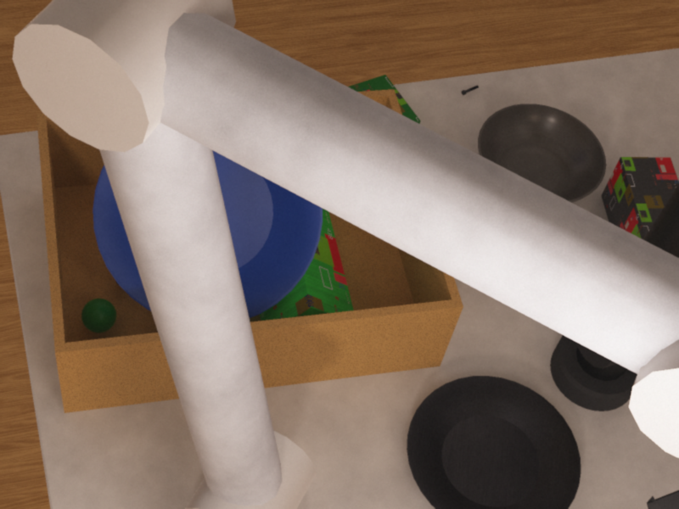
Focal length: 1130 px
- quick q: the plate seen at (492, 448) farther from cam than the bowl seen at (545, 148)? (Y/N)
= N
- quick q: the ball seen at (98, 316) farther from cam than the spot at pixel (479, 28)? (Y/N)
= N
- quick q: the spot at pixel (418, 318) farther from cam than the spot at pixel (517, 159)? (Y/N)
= N
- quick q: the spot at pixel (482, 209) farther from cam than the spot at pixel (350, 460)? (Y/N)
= N
